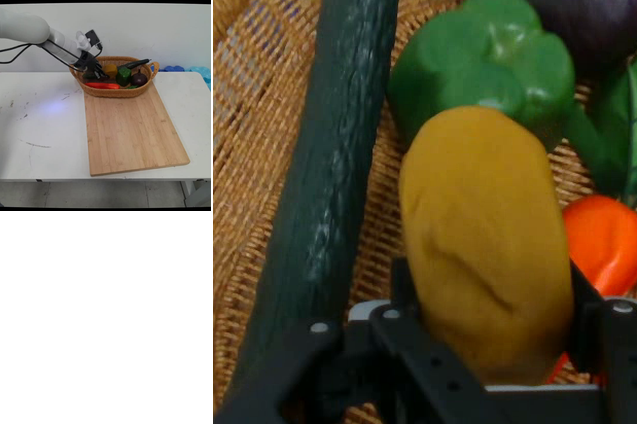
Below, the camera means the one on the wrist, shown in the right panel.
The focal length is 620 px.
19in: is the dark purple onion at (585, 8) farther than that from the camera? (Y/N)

N

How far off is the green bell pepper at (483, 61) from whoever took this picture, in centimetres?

24.6cm from the camera.

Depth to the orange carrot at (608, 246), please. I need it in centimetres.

About 25.1cm.

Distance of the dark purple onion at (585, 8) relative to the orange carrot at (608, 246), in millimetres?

roughly 102mm

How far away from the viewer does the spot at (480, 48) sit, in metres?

0.248m.

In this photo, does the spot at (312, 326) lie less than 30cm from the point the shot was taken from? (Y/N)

Y

